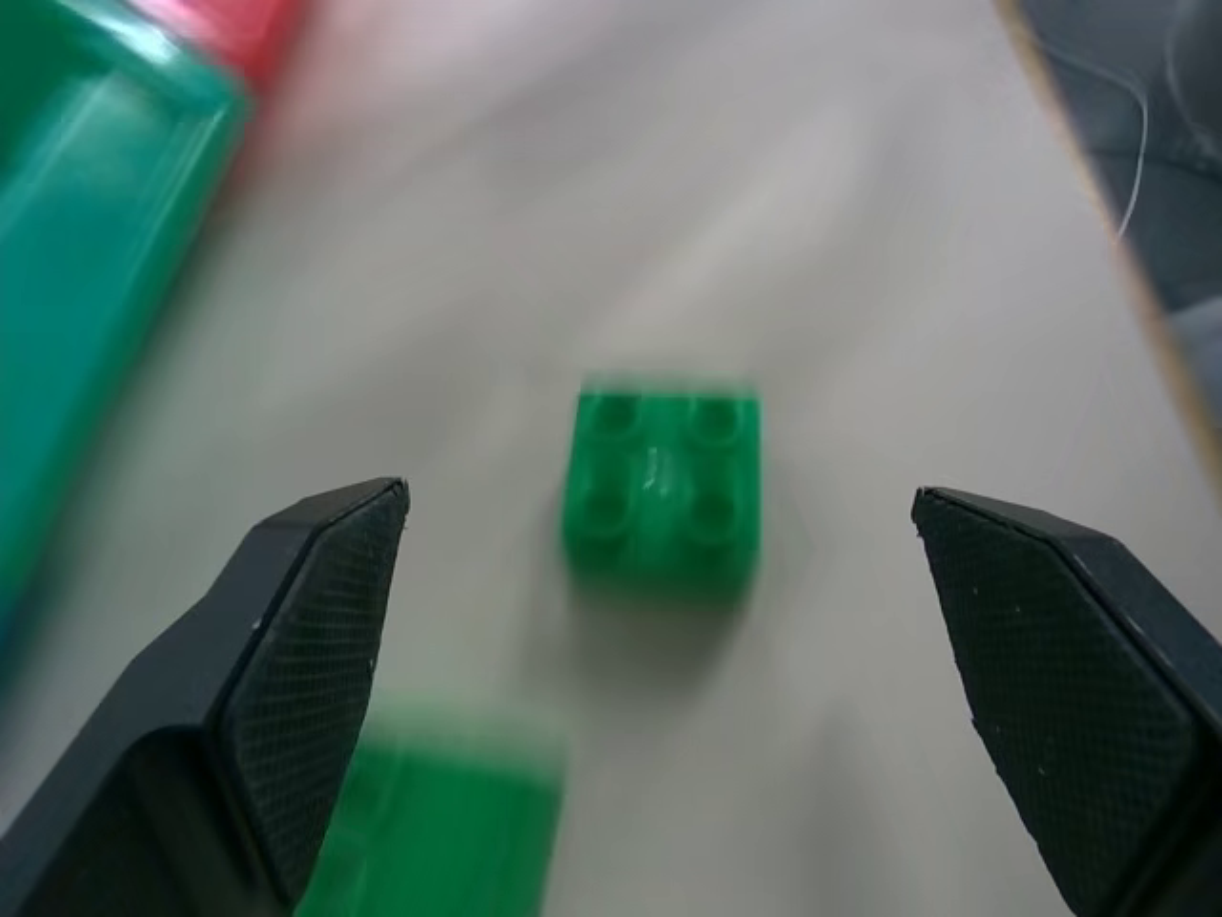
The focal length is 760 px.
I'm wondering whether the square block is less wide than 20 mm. no
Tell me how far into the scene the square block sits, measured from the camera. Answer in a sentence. The range from the camera to the square block is 133 mm.
